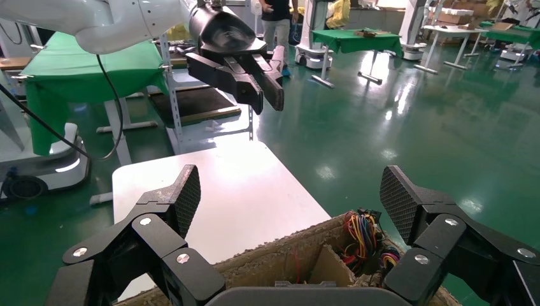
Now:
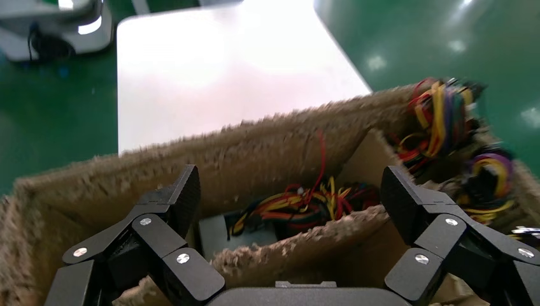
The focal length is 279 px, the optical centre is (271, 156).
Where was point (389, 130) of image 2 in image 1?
[336, 243]
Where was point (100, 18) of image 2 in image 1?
[78, 159]
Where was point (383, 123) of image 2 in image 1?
[331, 240]
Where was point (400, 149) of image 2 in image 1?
[345, 255]
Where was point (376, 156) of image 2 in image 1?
[330, 262]
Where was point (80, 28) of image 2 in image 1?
[57, 169]
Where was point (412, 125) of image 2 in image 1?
[349, 238]
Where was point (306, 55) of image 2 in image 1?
[270, 186]
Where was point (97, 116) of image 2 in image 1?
[63, 252]
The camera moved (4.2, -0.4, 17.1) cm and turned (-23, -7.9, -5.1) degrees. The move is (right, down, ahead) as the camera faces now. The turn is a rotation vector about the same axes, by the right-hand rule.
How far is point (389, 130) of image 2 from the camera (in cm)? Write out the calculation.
Same point in image 1: (336, 243)
Lens distortion: small
Without the rotation = (336, 243) rotated by (23, 7.9, 5.1) degrees = (371, 136)
Parallax in x = 371 - 389 = -18 px
Pixels from centre = 371 - 271 = 100 px
Depth = (focal length · move right - pixels from centre · move ahead) / parallax = (279 · 4.2 - 100 · 17.1) / (-18) = (1171.8 - 1710) / (-18) = -538.2 / (-18) = 29.9 cm
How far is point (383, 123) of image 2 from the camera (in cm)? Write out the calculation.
Same point in image 1: (331, 240)
Lens distortion: small
Without the rotation = (331, 240) rotated by (23, 7.9, 5.1) degrees = (367, 133)
Parallax in x = 367 - 383 = -16 px
Pixels from centre = 367 - 271 = 96 px
Depth = (focal length · move right - pixels from centre · move ahead) / parallax = (279 · 4.2 - 96 · 17.1) / (-16) = (1171.8 - 1641.6) / (-16) = -469.8 / (-16) = 29.4 cm
